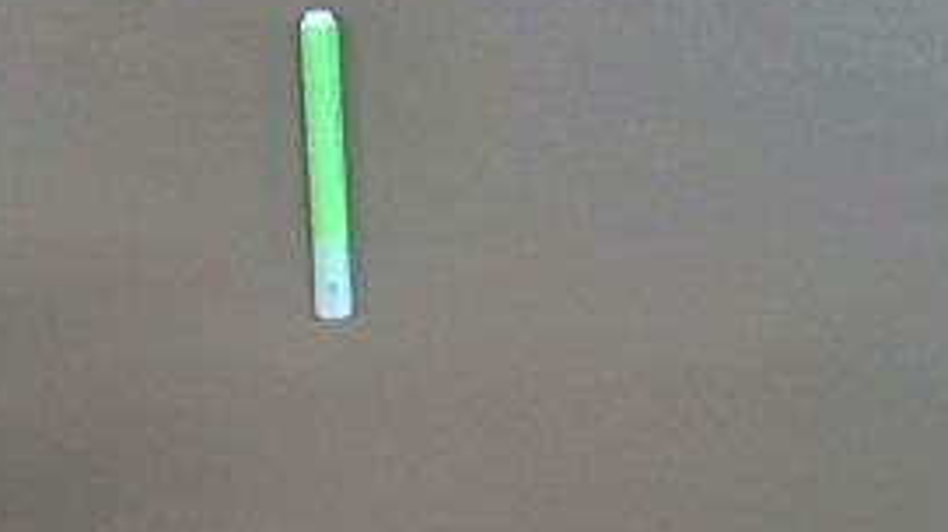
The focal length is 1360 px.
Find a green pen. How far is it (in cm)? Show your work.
Pixel: (320, 33)
Edges: (319, 11), (333, 315)
Span in the image = sqrt((333 - 319)**2 + (315 - 11)**2) = 304 px
True span ~ 13.2 cm
Depth = focal length * true span / span in the image = 1360 * 13.2 / 304 = 59.1 cm
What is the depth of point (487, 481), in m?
0.61
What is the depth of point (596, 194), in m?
0.59
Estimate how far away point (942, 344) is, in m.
0.59
